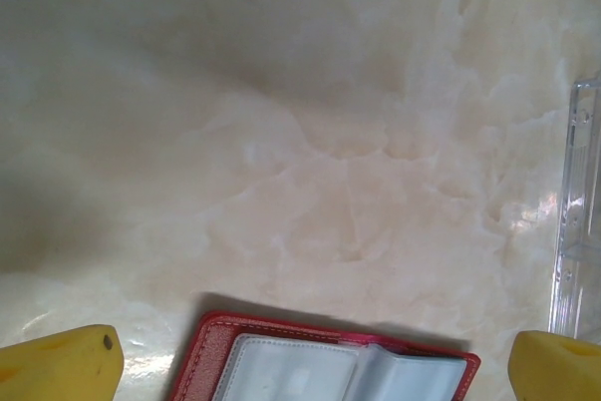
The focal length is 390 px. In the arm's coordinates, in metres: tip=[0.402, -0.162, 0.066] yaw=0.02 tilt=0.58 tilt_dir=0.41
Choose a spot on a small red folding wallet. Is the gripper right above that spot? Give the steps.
Small red folding wallet: pixel (204, 375)
Spot straight below the gripper: (239, 273)
Gap right in the picture ≈ -0.015 m
Gap up in the picture ≈ -0.036 m
Picture right, in the arm's axes = (cos(yaw), sin(yaw)) = (cos(0.02), sin(0.02)) = (1.000, 0.020)
Picture up, in the arm's axes = (-sin(yaw), cos(yaw)) = (-0.020, 1.000)
Move = gap right × picture right + gap up × picture up = -0.015 × (1.000, 0.020) + (-0.036) × (-0.020, 1.000) = (-0.014, -0.036) m
Target = tip + move = (0.402, -0.162) + (-0.014, -0.036) = (0.388, -0.198) m
Distance to move = √((-0.014)² + (-0.036)²) = 0.039 m
Lined up (within 0.02 m)? 0.039 ≥ 0.02, so no
